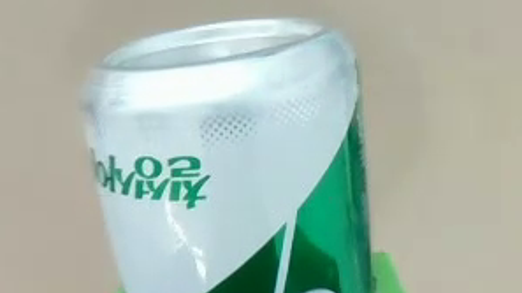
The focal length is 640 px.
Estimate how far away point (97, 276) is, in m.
0.415
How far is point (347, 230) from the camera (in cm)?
10.8
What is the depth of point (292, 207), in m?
0.101
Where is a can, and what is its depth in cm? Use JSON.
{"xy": [225, 137], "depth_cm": 9.7}
